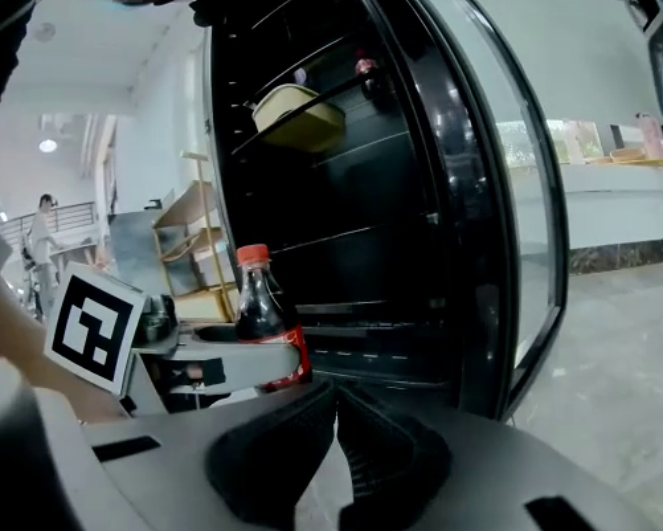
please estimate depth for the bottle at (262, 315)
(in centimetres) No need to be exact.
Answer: Roughly 16 centimetres from the viewpoint.
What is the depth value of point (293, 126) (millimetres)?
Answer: The depth is 291 millimetres.
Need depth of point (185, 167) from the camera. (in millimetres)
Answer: The camera is 1310 millimetres from point (185, 167).
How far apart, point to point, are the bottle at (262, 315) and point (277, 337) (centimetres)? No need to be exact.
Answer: Straight line: 2 centimetres.
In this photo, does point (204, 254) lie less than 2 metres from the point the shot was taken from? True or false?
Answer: True
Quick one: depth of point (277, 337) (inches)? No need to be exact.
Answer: 6 inches, roughly.
